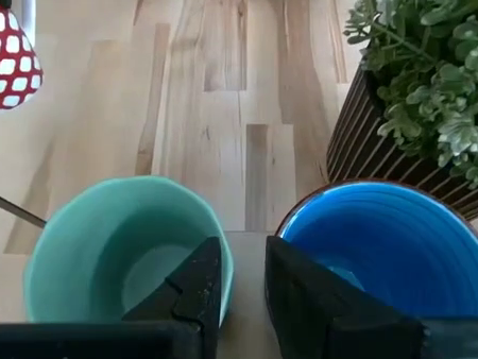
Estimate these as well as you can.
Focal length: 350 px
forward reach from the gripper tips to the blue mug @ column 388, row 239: 4.6 cm
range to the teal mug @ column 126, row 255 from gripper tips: 11.3 cm
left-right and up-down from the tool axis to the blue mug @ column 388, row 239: Right: 7.2 cm; down: 2.1 cm
